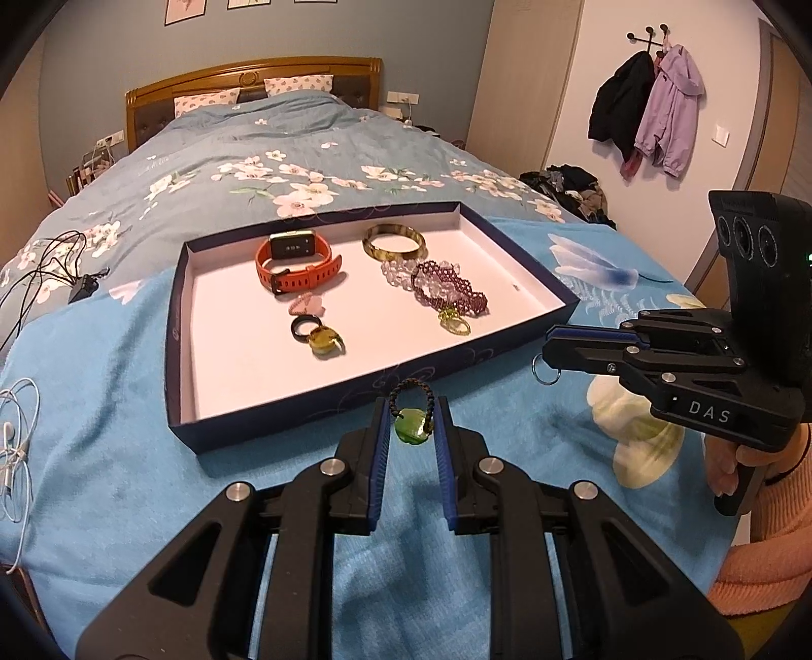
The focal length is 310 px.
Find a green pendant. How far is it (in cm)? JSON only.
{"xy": [410, 427], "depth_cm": 12.4}
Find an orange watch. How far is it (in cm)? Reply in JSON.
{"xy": [292, 243], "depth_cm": 25.3}
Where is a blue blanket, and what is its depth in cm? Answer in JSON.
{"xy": [283, 157], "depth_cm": 72.2}
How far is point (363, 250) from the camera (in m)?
0.289
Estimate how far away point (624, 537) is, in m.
0.046
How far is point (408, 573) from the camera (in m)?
0.111
